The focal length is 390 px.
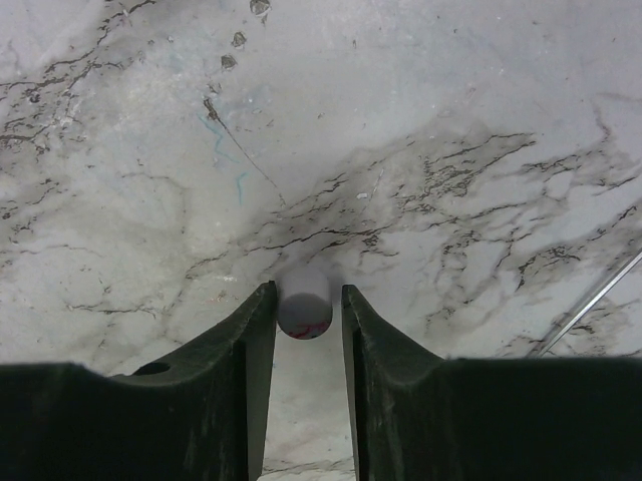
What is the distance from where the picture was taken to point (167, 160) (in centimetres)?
13.6

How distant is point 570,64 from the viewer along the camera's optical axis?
5.07 inches

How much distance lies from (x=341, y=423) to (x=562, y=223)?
0.129 metres

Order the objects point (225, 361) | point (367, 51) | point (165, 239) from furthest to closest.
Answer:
point (165, 239) > point (367, 51) > point (225, 361)

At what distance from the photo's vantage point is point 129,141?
13.3 centimetres

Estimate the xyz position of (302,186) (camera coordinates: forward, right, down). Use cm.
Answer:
(14.1, -0.8, -2.0)

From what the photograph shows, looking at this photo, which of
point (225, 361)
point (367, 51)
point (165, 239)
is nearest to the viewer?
point (225, 361)

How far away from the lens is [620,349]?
0.570ft

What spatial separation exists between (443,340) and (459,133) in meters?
0.086

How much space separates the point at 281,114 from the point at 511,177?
8.5 cm

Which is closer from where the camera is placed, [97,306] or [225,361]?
[225,361]

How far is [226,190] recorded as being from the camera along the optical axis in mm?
140

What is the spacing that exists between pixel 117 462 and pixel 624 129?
0.566 feet

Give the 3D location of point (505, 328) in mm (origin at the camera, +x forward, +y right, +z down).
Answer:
(167, 77, 36)

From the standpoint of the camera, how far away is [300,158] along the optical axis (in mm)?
137

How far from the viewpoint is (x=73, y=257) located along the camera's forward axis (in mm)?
147

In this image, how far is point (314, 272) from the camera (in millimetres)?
153

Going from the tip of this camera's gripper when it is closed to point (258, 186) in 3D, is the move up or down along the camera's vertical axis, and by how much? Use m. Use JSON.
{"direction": "up", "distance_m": 0.040}

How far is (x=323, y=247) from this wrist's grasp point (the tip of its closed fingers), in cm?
1.9

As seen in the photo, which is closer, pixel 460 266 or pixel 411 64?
pixel 411 64

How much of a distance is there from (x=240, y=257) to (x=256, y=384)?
56 mm

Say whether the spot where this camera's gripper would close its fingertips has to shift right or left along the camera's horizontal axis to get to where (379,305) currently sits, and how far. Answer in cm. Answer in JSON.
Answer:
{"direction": "right", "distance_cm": 2.8}

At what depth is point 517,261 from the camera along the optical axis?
0.155m

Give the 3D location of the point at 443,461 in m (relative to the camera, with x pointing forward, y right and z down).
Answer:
(0.036, 0.011, 0.020)

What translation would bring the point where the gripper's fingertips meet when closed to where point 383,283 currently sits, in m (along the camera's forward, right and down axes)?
(0.007, 0.029, -0.004)

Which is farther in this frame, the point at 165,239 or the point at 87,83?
the point at 165,239

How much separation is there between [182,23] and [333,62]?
0.158 feet
